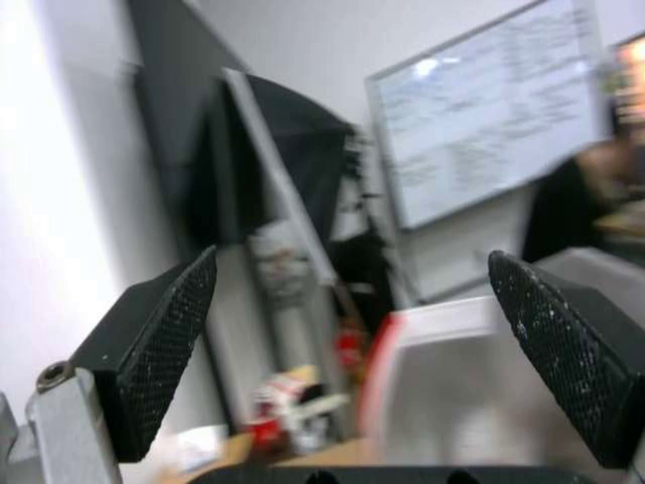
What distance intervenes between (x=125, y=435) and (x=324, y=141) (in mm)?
1220

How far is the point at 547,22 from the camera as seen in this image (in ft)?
7.070

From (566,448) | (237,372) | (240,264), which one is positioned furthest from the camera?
(240,264)

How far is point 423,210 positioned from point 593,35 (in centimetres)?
139.9

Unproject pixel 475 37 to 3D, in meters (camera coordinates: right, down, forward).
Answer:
(1.041, -1.056, 2.212)

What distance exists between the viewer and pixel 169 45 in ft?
2.821

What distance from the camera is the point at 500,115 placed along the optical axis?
2254 millimetres

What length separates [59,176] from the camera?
2.344ft

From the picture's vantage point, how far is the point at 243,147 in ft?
3.851

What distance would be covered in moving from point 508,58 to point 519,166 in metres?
0.567

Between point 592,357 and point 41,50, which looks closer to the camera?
point 592,357

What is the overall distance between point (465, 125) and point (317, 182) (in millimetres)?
1529

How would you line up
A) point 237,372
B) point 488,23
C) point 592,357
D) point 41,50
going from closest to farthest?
point 592,357, point 41,50, point 237,372, point 488,23

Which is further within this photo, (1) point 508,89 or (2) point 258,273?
(1) point 508,89

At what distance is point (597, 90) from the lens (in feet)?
7.175

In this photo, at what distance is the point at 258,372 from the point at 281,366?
0.242 metres

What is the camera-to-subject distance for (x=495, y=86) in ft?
7.327

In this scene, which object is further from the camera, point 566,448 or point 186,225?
point 186,225

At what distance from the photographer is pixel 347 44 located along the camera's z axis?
2361mm

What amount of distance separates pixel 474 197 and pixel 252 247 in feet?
5.664

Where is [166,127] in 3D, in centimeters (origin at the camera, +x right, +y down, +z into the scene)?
(-39.0, -21.2, 79.2)

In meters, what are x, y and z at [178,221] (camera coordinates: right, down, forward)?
(-0.358, -0.038, 0.789)

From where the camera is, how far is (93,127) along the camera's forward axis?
775 mm
